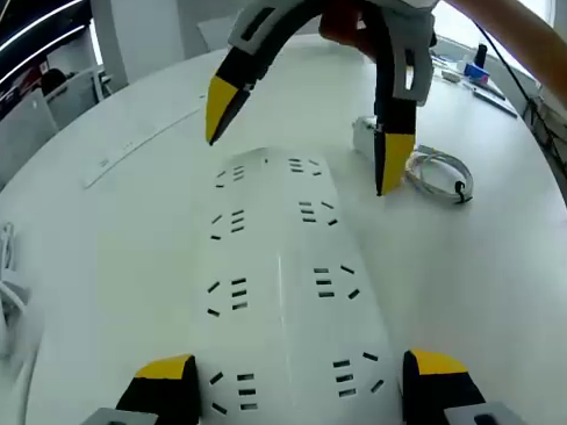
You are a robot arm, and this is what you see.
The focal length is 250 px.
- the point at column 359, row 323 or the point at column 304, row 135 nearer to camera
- the point at column 359, row 323
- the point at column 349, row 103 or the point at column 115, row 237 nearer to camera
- the point at column 115, row 237
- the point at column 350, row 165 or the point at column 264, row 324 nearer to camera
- the point at column 264, row 324
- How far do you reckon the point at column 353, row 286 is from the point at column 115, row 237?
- 7.7 in
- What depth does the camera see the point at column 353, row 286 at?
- 4.2 in
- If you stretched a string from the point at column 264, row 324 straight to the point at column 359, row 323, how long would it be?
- 1.6 in
